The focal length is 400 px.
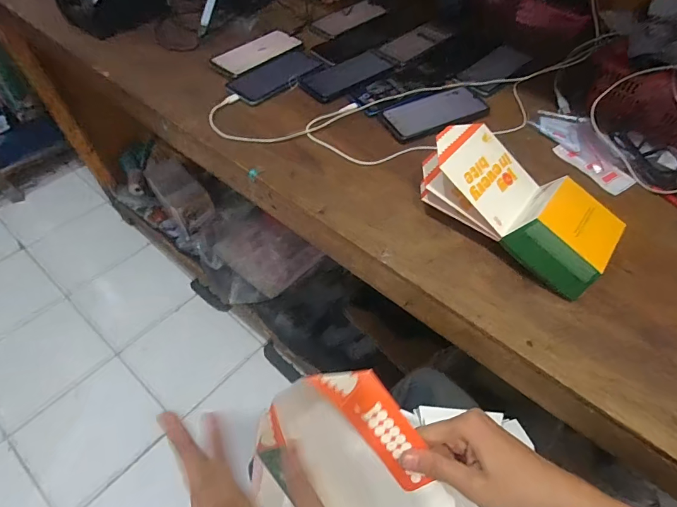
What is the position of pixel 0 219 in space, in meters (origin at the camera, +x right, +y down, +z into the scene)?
(-1.199, -0.122, 1.590)

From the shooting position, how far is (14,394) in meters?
1.238

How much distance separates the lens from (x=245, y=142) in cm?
60.9

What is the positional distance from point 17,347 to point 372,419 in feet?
4.703

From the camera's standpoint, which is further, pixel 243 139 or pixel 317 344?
pixel 317 344

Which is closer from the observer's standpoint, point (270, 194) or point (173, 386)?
point (270, 194)

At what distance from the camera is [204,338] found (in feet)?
4.537

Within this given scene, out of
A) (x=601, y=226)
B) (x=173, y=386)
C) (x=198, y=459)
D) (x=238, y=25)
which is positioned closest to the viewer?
(x=198, y=459)

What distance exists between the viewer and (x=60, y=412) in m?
1.212

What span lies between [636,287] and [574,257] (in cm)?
13.9

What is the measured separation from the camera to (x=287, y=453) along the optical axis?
29.4 cm

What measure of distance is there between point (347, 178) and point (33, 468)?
1170 mm

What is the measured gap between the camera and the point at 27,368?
1.288m

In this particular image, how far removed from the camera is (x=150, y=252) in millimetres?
1555

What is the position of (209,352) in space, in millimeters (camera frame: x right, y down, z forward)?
(-411, 322, 1369)

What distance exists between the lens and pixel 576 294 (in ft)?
1.374

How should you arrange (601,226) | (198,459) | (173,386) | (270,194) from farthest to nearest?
(173,386)
(270,194)
(601,226)
(198,459)

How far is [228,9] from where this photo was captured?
2.654 ft

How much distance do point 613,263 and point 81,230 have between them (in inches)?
70.96

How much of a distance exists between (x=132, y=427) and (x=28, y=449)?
0.244 metres

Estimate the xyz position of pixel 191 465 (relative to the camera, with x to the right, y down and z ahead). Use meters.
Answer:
(-0.089, 0.130, 0.260)

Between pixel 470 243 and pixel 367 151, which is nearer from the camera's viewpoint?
pixel 470 243

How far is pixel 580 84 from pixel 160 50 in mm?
728
